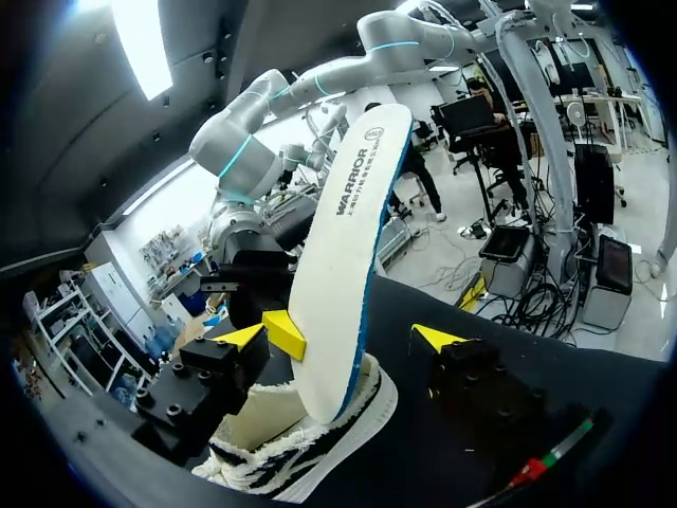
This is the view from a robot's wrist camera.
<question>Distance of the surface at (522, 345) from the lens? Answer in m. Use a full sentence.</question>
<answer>Measured from the camera, the surface at (522, 345) is 0.15 m away.</answer>
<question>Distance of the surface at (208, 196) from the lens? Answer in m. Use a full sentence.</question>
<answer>Measured from the camera, the surface at (208, 196) is 3.93 m away.</answer>
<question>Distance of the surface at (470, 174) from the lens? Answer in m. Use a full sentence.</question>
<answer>Measured from the camera, the surface at (470, 174) is 2.71 m away.</answer>
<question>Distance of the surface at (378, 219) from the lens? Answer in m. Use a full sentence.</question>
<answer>Measured from the camera, the surface at (378, 219) is 0.12 m away.</answer>
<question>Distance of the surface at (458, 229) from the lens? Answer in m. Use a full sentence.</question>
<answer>Measured from the camera, the surface at (458, 229) is 1.80 m away.</answer>
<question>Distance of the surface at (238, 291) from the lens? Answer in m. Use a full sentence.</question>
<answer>Measured from the camera, the surface at (238, 291) is 0.20 m away.</answer>
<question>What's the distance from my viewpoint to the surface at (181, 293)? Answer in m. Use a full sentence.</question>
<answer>The surface at (181, 293) has a depth from the camera of 3.53 m.</answer>
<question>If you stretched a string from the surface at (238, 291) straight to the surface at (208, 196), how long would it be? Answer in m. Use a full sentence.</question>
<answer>A string stretched from the surface at (238, 291) to the surface at (208, 196) would measure 4.68 m.</answer>
